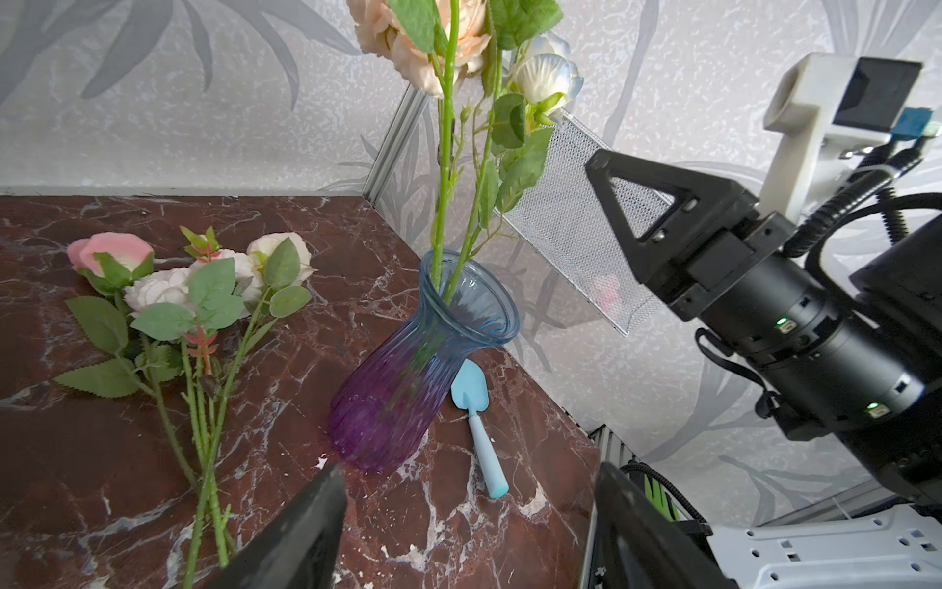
left shift needed to align gripper with the blue trowel at pixel <476, 403>? Return a boolean. False
Robot, how far forward along the approach axis is the blue trowel at pixel <476, 403> from your fingertips? 32.2cm.
